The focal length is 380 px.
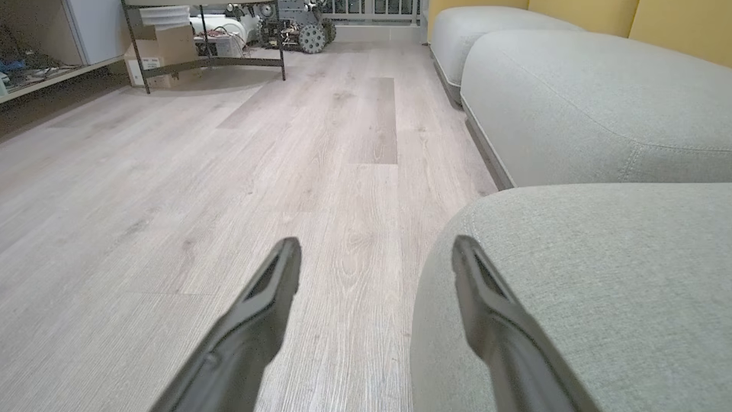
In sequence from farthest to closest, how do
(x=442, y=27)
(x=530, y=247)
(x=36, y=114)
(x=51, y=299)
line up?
(x=442, y=27)
(x=36, y=114)
(x=51, y=299)
(x=530, y=247)

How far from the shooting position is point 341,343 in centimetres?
66.0

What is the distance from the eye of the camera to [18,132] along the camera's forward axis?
1.547 meters

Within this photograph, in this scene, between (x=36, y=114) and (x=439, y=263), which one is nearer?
(x=439, y=263)

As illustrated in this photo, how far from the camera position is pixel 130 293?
2.500ft

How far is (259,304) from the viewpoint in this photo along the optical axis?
3.71 inches

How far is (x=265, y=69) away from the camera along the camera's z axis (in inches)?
96.29

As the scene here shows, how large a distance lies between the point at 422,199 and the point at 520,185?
0.291 metres

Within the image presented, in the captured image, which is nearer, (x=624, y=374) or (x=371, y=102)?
(x=624, y=374)

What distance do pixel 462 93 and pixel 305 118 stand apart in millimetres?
667

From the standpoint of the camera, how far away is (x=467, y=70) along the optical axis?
57.35 inches

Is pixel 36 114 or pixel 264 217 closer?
pixel 264 217

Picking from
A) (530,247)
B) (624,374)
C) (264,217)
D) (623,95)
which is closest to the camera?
(624,374)

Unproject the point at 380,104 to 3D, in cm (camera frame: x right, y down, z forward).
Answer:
(7.0, -48.9, 181.8)

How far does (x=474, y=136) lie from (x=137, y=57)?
167.7 cm

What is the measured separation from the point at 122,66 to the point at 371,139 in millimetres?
1862

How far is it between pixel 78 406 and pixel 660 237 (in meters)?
0.756

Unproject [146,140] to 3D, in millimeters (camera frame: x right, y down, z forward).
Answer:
(-826, -246, 1440)

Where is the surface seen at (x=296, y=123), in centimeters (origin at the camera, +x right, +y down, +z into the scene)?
(-28.7, -34.5, 158.9)

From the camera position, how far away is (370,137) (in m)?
1.448

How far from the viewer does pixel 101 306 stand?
2.410 feet

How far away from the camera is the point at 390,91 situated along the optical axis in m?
2.014

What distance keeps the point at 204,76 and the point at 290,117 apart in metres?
0.982
